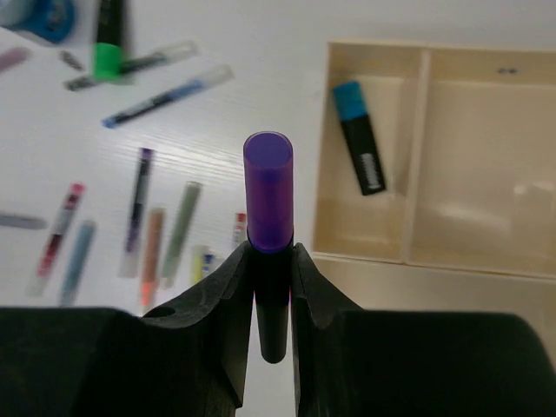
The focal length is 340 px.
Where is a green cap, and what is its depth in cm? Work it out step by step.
Pixel: (107, 54)
Opposite edges: (106, 80), (109, 44)
Apparent size = √((109 - 106)² + (80 - 44)²) = 36 px
Actual size ≈ 3.5 cm
Distance = focal length × actual size / apparent size = 340 × 3.5 / 36 = 33.1 cm
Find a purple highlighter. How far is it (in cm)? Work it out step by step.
Pixel: (267, 149)
Opposite edges: (246, 193), (292, 192)
Apparent size = √((292 - 246)² + (193 - 192)²) = 46 px
Actual size ≈ 1.5 cm
Distance = focal length × actual size / apparent size = 340 × 1.5 / 46 = 11.1 cm
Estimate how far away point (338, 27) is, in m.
0.324
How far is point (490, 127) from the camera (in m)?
0.315
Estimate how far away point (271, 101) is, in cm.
33.7
